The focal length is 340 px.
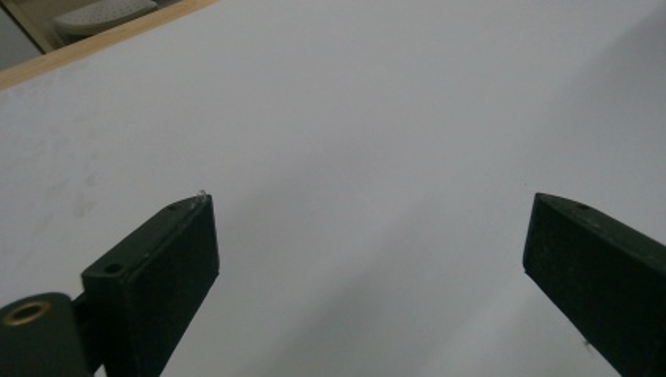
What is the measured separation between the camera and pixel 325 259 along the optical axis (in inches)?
6.40

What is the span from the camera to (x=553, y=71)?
23.3cm

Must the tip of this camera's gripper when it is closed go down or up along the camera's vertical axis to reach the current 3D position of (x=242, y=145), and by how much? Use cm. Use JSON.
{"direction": "up", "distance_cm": 3.4}

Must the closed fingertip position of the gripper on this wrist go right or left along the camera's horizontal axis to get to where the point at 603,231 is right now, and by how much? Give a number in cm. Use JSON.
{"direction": "right", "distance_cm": 4.7}

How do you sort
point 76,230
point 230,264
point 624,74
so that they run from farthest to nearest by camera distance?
1. point 624,74
2. point 76,230
3. point 230,264

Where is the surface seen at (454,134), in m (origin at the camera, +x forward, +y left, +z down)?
(0.206, -0.075, -0.032)

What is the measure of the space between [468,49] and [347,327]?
0.732 ft

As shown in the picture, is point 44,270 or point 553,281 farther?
point 44,270

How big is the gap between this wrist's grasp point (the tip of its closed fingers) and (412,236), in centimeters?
6.4

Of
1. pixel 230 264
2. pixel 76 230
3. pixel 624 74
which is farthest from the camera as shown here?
pixel 624 74

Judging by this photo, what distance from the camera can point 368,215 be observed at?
17.6cm

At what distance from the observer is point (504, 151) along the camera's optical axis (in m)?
0.194

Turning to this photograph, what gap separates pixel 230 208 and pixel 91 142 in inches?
4.99

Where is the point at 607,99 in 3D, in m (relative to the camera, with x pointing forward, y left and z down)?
(0.212, -0.173, -0.055)

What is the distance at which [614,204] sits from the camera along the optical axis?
167 mm

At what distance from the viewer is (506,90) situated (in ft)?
0.741

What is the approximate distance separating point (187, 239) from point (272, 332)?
0.082 m

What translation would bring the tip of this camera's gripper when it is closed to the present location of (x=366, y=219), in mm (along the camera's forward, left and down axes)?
(62, -7, 9)

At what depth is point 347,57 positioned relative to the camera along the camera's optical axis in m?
0.266

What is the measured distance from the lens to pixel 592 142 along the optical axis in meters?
0.192

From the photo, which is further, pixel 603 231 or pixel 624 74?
pixel 624 74

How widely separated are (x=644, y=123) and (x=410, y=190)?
14.6cm

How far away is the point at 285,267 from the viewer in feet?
0.534

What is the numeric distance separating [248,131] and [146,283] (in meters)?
0.172

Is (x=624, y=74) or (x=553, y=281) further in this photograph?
(x=624, y=74)

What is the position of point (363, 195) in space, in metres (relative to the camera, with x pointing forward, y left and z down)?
(0.185, -0.017, 0.004)

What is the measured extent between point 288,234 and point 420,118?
0.113m
